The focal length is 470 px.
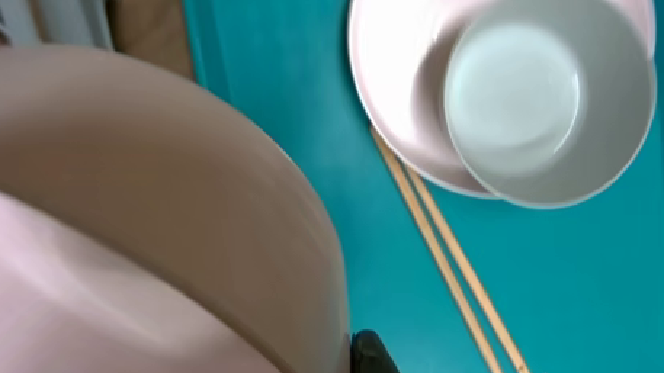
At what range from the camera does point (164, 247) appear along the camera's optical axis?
0.067 metres

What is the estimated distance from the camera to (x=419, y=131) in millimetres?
287

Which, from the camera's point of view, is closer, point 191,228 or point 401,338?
point 191,228

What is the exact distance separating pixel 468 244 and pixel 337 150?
105 millimetres

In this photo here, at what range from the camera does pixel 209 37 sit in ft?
0.905

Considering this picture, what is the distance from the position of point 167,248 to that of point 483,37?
0.878 ft

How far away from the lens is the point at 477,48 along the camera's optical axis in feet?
0.942

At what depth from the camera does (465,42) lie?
27.8cm

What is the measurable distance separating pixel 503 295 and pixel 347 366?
0.845ft

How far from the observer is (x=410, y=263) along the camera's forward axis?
0.304 metres

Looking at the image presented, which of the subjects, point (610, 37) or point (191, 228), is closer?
point (191, 228)

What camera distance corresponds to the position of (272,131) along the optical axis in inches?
11.39

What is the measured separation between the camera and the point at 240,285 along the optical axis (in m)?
0.071

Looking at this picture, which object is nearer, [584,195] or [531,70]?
[584,195]

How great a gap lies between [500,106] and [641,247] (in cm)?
14.2

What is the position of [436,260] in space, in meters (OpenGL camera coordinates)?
(0.068, -0.048, -0.303)

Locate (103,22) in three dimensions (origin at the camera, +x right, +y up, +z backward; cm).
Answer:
(-11.9, 8.6, -24.9)

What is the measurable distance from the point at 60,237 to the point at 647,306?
0.356 metres

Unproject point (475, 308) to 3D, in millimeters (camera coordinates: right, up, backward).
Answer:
(95, -80, -308)

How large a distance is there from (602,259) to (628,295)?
3.4cm

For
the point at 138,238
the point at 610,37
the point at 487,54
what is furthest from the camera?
the point at 487,54

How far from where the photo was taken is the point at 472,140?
0.292m

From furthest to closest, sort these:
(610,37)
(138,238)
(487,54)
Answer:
(487,54) → (610,37) → (138,238)
